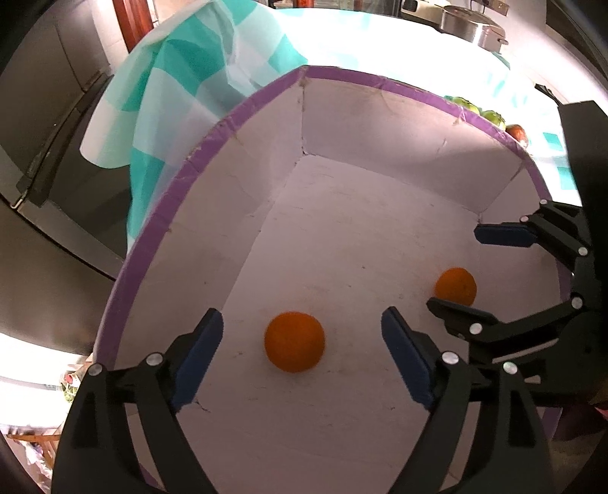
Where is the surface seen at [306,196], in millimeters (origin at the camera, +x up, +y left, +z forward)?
(58, -3, 245)

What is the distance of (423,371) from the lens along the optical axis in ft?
0.221

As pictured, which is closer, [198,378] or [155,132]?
[198,378]

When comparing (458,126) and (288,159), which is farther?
(288,159)

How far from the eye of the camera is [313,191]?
0.247 m

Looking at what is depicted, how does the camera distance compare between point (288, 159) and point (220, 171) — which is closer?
point (220, 171)

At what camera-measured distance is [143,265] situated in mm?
95

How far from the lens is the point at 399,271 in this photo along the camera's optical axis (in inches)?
8.17

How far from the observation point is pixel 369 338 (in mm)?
183

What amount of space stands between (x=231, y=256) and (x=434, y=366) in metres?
0.166

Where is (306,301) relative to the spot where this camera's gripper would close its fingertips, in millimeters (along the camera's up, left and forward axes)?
(-9, -2, 67)

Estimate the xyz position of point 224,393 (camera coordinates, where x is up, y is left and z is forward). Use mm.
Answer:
(-118, 66, 161)

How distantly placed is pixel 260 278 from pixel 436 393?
6.76 inches

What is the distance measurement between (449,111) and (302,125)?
15.6 cm

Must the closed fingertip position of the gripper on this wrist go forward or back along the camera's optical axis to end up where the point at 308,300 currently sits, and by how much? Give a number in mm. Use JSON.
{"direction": "forward", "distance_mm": 68}

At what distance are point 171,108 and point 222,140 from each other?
0.155 feet

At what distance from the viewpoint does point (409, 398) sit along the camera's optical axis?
157mm

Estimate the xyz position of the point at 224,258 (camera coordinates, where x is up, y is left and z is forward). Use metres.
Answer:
(-0.006, 0.062, 0.177)

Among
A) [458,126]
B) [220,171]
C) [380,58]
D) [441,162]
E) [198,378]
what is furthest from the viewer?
[380,58]

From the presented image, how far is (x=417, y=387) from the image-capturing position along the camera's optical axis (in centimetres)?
6.8

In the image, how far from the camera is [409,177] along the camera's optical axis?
0.248m

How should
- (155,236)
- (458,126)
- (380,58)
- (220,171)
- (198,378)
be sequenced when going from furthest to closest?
1. (380,58)
2. (458,126)
3. (220,171)
4. (155,236)
5. (198,378)

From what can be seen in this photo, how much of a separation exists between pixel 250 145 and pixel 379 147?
5.62 inches

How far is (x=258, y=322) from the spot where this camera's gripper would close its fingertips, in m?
0.075

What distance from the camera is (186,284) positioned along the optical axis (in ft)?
0.439

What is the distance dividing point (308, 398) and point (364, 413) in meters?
0.049

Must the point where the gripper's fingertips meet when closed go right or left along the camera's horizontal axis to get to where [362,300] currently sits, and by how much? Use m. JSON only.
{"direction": "right", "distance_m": 0.052}
